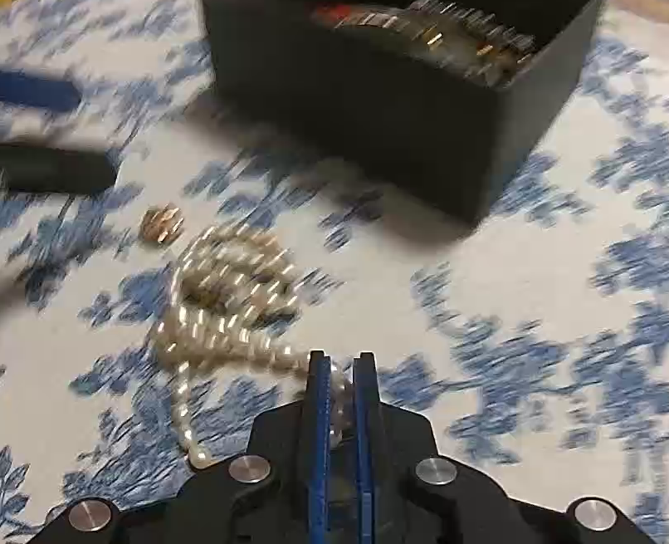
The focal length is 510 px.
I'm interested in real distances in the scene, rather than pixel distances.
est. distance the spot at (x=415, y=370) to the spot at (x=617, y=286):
3.0 inches
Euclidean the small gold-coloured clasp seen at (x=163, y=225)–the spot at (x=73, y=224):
1.5 inches
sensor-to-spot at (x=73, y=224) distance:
6.8 inches
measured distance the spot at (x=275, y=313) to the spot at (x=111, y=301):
2.1 inches
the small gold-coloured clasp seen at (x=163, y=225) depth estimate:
6.6 inches
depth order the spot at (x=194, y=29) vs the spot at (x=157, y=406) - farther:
The spot at (x=194, y=29)
